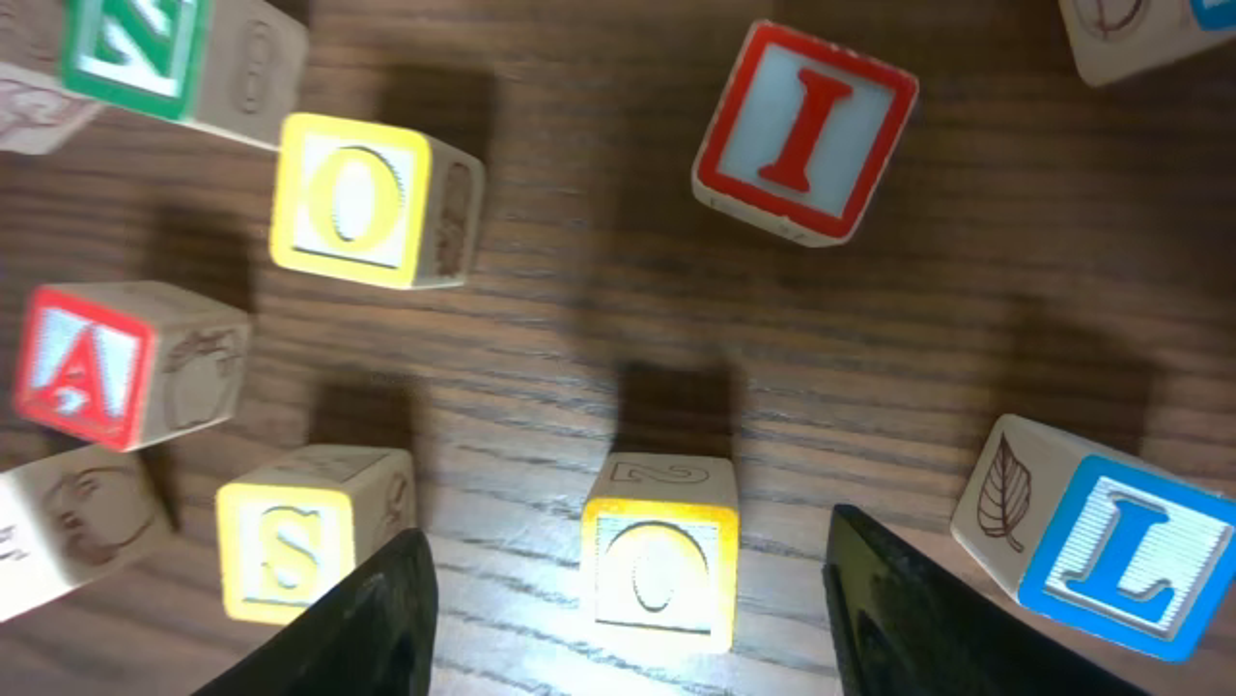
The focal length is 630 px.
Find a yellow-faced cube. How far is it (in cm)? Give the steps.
Pixel: (379, 190)
Opposite edges: (276, 189), (478, 220)
Apparent size = √((478 - 276)² + (220 - 189)²) = 204 px
Actual size ≈ 4.0 cm
Distance = focal length · actual size / apparent size = 630 · 4.0 / 204 = 12.4 cm
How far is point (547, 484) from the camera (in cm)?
15.1
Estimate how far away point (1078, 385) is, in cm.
13.2
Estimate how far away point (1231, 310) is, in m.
0.126
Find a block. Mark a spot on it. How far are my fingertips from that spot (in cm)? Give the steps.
Where the fingertips would meet: at (610, 575), depth ≈ 9.5 cm
Block: at (1092, 532), depth ≈ 10.6 cm
Forward = object depth - fingertip depth = 10.6 - 9.5 = 1.1 cm
Right of the fingertips ≈ 8.2 cm
Down from the fingertips ≈ -0.3 cm
Total distance = √(forward² + right² + down²) = √(1.1² + 8.2² + (-0.3)²) = 8.3 cm
